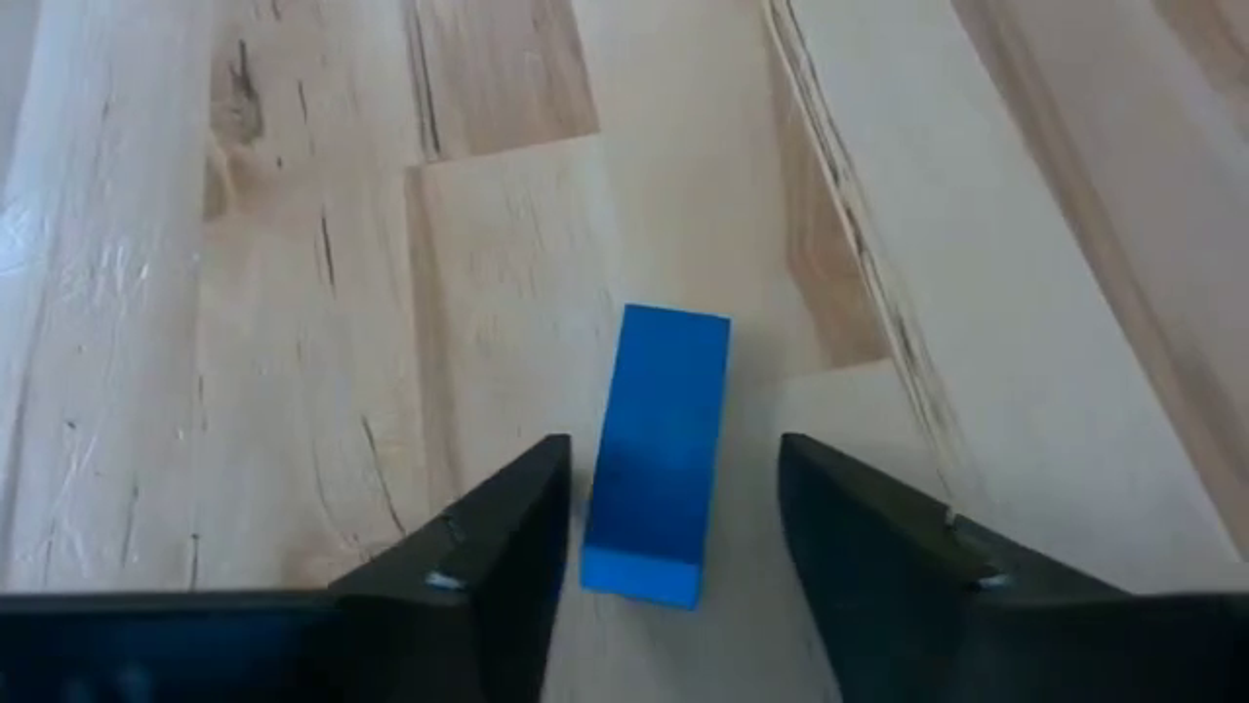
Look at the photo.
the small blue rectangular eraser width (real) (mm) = 17
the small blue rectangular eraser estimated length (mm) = 44
